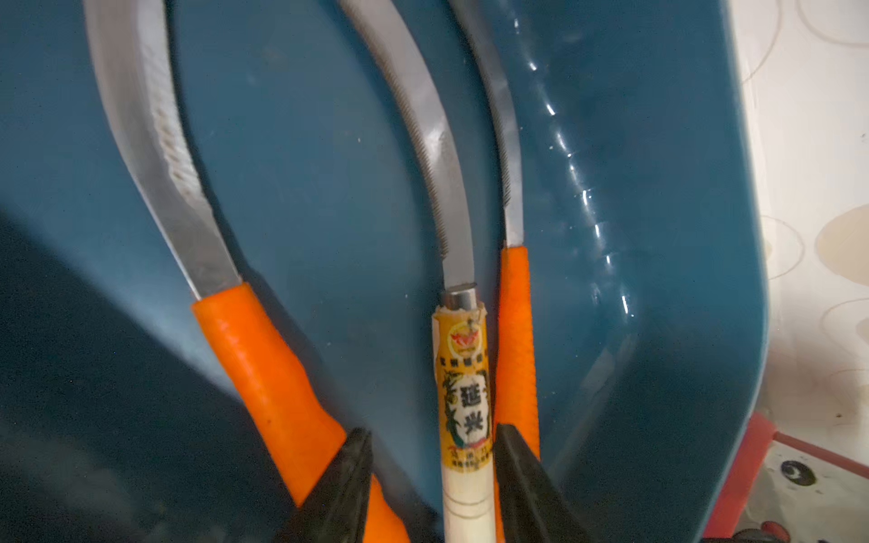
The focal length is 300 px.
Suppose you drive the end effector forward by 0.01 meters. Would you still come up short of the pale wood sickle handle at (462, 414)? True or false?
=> true
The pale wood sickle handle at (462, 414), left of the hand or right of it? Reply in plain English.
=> That's right.
